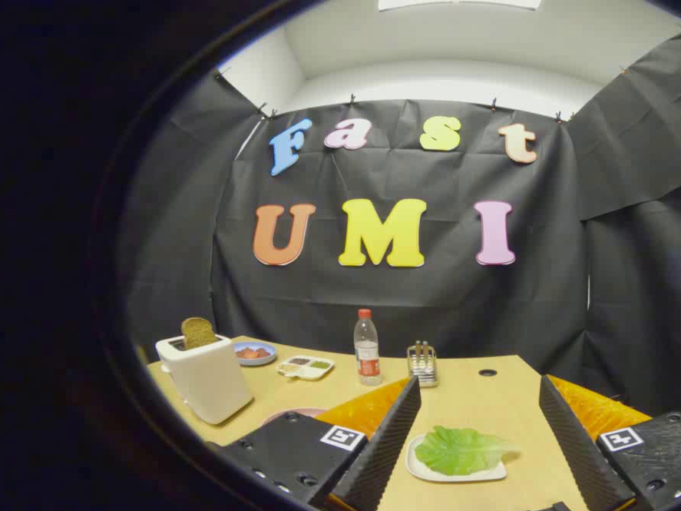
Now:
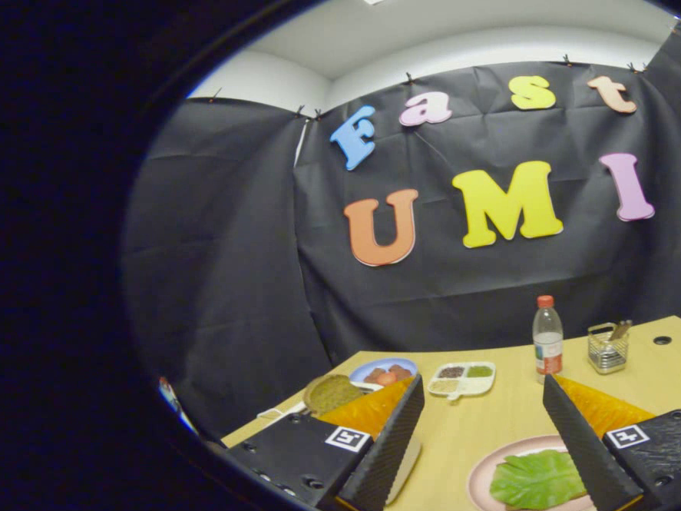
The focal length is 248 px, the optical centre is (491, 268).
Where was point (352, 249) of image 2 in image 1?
[253, 245]
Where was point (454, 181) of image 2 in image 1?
[344, 205]
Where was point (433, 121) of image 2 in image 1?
[349, 147]
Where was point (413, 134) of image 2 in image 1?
[329, 155]
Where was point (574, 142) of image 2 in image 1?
[459, 186]
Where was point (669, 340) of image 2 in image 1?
[495, 373]
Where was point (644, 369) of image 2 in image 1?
[454, 391]
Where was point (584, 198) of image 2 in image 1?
[450, 239]
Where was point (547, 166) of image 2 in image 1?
[423, 205]
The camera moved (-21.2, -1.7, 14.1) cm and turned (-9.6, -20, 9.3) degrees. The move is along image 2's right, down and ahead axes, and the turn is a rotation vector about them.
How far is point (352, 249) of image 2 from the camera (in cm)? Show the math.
In image 1: (253, 245)
Lens distortion: too large to triangulate
Estimated depth: about 89.2 cm
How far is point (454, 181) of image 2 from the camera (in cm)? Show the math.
In image 1: (344, 205)
Lens distortion: too large to triangulate
Estimated depth: about 88.9 cm
